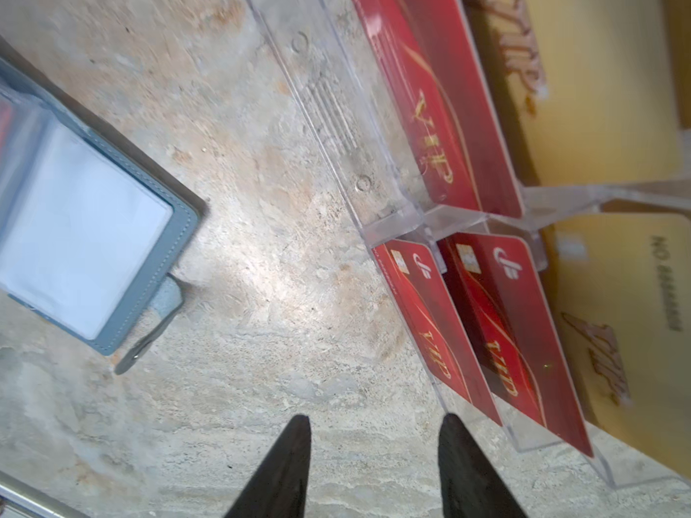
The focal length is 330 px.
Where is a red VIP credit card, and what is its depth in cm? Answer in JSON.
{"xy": [406, 260], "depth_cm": 13.8}
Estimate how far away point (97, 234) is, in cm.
16.3
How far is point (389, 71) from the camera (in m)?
0.114
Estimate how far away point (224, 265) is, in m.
0.175
